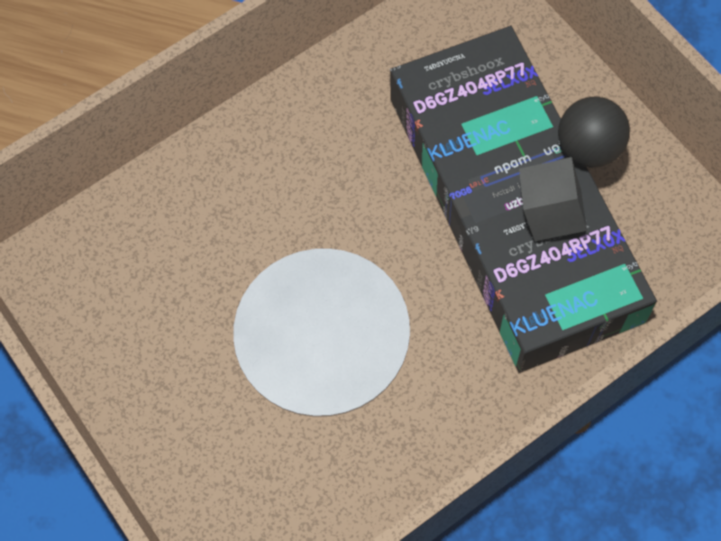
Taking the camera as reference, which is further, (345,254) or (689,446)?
(345,254)

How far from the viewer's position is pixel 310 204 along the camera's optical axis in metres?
0.722

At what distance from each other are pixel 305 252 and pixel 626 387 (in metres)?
0.199

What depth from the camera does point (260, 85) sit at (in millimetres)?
755

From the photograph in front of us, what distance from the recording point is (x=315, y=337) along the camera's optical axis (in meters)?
0.686

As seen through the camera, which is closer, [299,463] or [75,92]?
[299,463]

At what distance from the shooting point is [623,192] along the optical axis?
719mm

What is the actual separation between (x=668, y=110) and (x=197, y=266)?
0.971 feet

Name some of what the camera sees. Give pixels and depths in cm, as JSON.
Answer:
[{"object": "ball", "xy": [594, 132], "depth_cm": 65.2}, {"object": "box", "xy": [476, 186], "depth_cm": 68.1}]

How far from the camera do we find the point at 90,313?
70.0 cm

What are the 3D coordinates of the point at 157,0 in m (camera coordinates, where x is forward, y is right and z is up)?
(0.785, -0.133, 0.176)

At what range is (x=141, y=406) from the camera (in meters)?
0.678

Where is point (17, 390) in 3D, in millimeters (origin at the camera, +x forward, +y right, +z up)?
(687, -196, -69)

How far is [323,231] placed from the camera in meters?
0.715

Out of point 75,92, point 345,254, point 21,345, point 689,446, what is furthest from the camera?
point 75,92

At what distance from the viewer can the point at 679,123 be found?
71.8cm

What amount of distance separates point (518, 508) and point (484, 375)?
77mm

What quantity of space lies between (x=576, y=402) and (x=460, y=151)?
17.1cm
